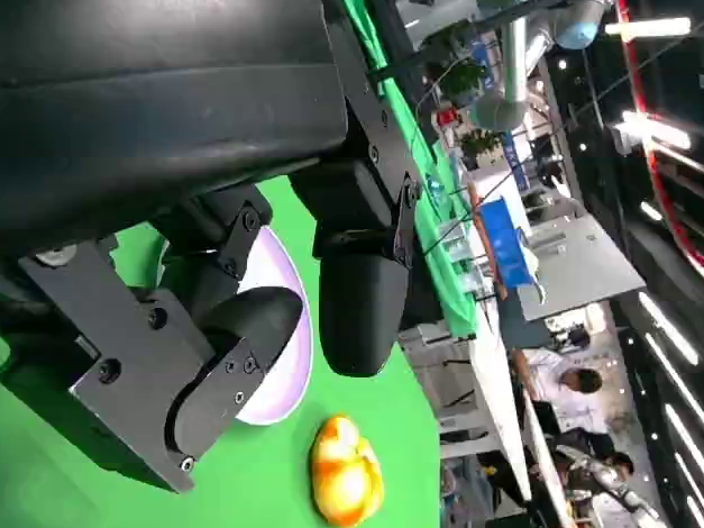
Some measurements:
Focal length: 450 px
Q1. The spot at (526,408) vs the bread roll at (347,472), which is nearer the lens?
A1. The bread roll at (347,472).

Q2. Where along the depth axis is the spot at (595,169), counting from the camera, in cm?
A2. 465.5 centimeters.

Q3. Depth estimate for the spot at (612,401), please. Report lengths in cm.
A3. 429.7 centimeters.

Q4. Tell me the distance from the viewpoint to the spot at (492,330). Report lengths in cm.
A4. 152.6 centimeters.

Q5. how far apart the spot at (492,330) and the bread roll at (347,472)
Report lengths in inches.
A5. 47.6 inches.

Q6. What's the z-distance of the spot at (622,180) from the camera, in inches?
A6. 179.3 inches.

